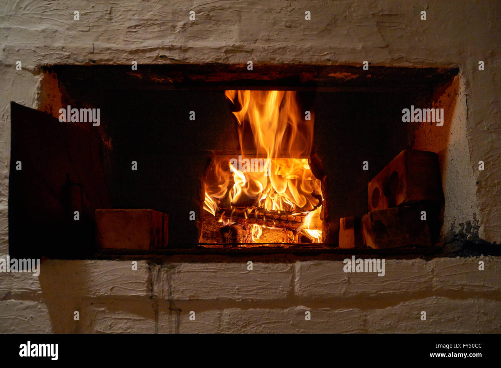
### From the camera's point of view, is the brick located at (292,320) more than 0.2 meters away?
yes

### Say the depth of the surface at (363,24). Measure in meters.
0.648 meters

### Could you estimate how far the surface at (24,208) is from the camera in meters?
0.583 meters

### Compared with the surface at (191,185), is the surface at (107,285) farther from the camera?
no

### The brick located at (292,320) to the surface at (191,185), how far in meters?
0.397 meters

